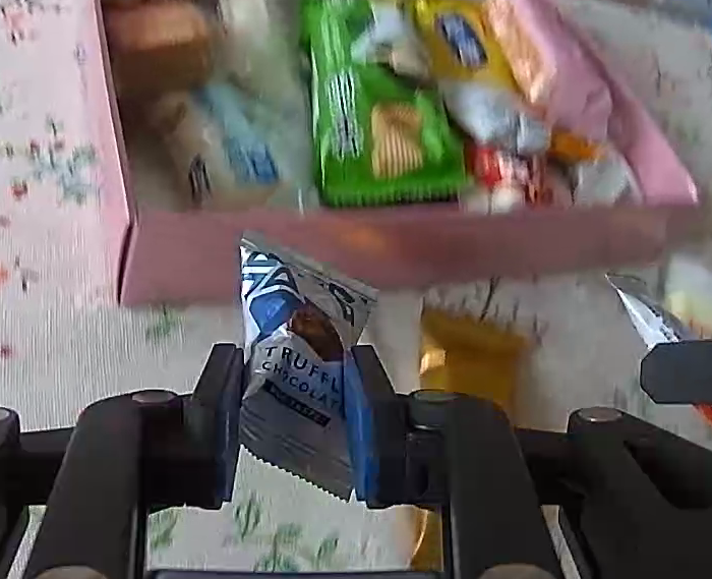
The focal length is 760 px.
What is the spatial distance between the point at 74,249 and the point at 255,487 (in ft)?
0.331

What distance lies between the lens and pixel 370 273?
0.877 ft

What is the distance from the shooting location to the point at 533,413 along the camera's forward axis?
0.275m

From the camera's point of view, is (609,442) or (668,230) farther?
(668,230)

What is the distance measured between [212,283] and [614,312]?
180 millimetres

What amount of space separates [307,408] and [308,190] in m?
0.135

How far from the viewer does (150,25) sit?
267mm

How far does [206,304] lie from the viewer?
0.823ft

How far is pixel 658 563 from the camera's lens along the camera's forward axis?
0.066 m

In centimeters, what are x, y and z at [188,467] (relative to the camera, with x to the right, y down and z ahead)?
(-2.2, 2.4, 9.9)

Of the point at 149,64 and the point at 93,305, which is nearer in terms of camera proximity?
the point at 93,305

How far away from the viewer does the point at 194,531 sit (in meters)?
0.206

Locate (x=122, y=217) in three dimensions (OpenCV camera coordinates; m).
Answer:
(-0.067, -0.020, 0.212)

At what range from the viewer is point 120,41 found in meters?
0.258

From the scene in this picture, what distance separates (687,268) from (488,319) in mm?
115

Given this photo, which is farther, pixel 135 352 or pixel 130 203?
pixel 135 352

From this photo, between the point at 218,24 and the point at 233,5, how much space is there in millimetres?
14

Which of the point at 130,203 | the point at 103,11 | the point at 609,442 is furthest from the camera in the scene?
the point at 103,11

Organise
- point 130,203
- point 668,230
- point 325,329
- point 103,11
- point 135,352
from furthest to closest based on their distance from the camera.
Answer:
point 668,230 > point 103,11 > point 135,352 > point 130,203 > point 325,329

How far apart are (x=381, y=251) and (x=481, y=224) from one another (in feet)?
0.122

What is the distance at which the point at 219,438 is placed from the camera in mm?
104

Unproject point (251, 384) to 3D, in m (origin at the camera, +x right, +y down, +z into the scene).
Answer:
(-0.020, 0.018, 0.143)

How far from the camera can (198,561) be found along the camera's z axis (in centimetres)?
20.2
